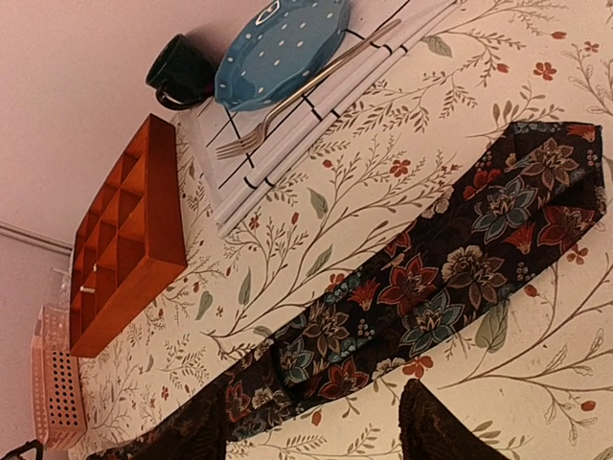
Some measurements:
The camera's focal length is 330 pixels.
> How much more forward travel do the fingers need to be level with the blue dotted plate at (290, 40)? (Unit: centimeters) Number only.
33.1
> Is the fork at (243, 146) less than 60 cm from the gripper's fingertips?
yep
> I want to know how far the fabric at (520, 208) is from the camera. (Unit: centimeters) Number only.
14.4
> How much should the hand move in the plane normal to the approach direction to point right at the fabric at (520, 208)? (Unit: centimeters) Number only. Use signs: + is right and down.
10.8, -3.5
> With depth held fixed, what translation aligns the gripper with the blue dotted plate at (290, 40)? (Unit: centimeters) Number only. Count right and down as positive.
-2.0, -14.0
